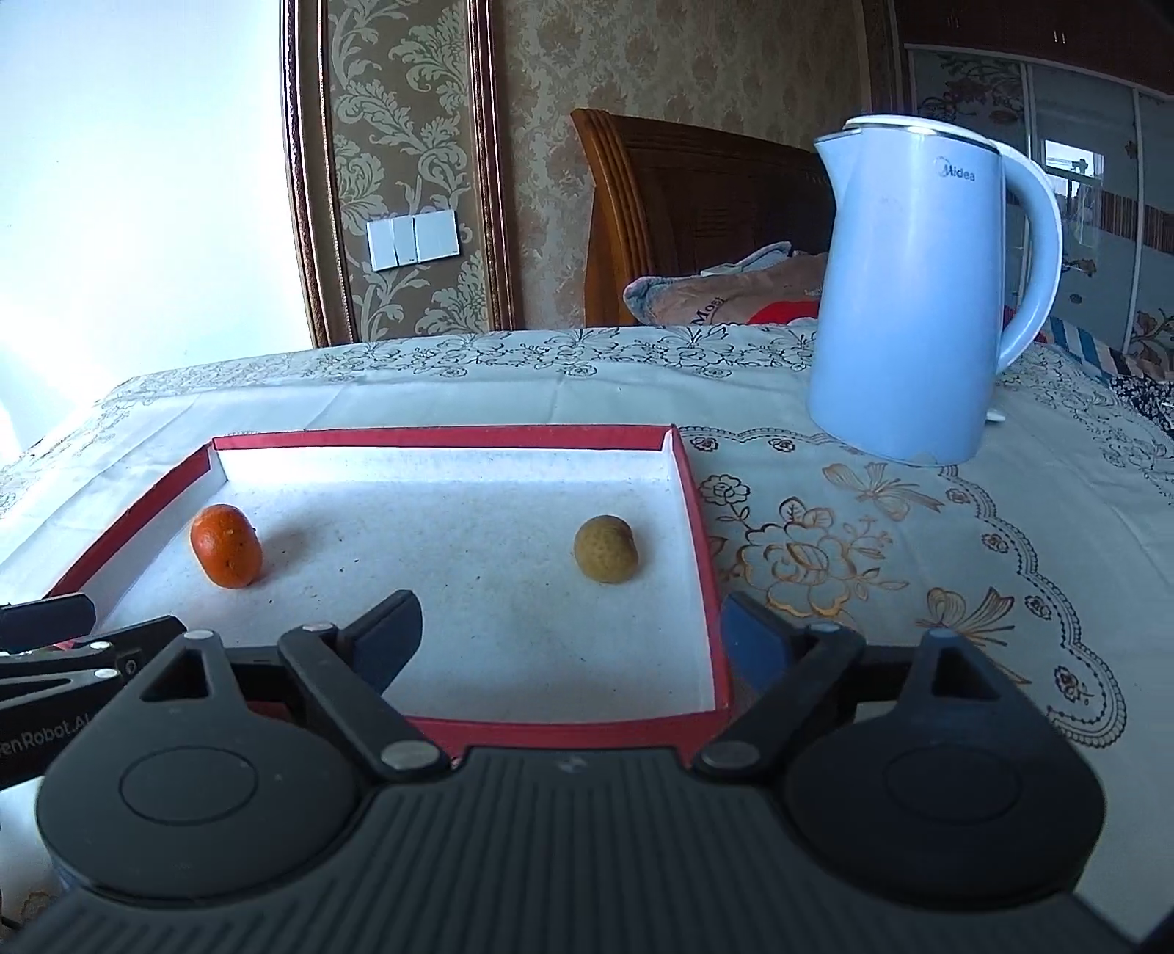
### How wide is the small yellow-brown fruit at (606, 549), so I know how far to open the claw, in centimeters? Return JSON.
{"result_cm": 2.6}

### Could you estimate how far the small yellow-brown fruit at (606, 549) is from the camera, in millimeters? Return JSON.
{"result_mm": 229}

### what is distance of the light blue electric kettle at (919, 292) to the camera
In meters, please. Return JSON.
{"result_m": 0.284}

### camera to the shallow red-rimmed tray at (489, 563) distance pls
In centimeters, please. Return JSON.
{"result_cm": 25.6}

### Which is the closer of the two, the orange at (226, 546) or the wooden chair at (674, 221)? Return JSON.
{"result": "orange"}

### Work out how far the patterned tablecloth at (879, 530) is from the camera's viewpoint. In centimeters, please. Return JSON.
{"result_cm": 25.7}

